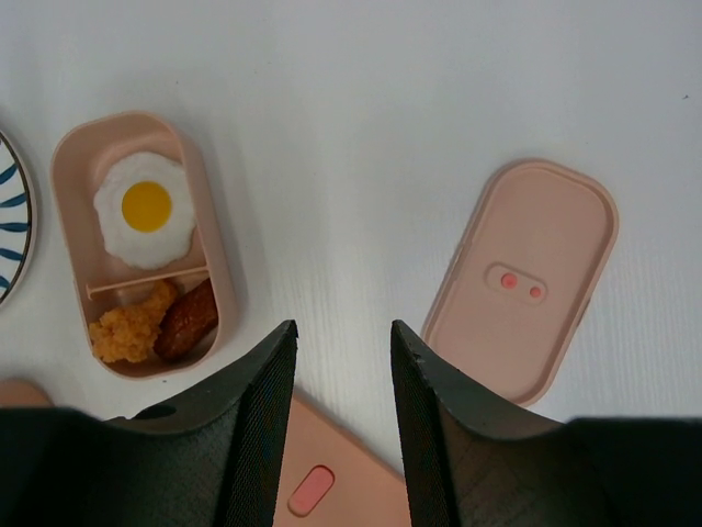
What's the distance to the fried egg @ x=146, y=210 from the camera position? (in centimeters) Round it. That's 34 centimeters.
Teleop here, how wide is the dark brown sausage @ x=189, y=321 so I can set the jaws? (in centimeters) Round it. That'd be about 3 centimeters.
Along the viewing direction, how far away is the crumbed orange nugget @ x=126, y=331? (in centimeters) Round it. Its depth is about 29 centimeters.
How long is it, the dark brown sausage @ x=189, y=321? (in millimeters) About 63 millimeters, I think.
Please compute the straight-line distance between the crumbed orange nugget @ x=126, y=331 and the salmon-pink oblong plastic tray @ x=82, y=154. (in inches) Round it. Close to 6 inches.
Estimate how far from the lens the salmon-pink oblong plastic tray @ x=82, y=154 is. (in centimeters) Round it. Somewhere near 32 centimeters.
